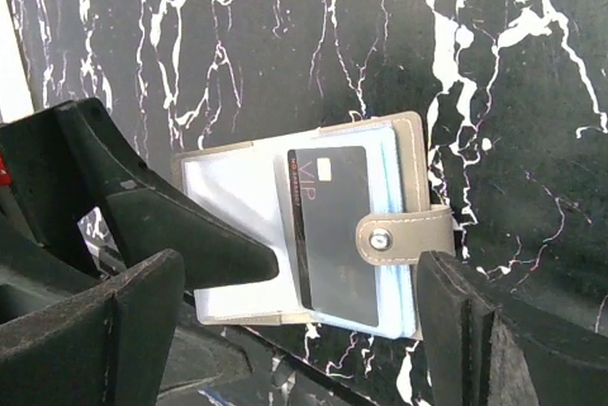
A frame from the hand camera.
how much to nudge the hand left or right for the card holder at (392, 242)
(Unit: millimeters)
right: 36 mm
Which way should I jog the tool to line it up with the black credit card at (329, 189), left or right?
right
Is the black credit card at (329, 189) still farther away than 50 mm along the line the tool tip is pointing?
yep
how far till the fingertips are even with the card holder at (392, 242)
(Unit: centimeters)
around 3.5 cm
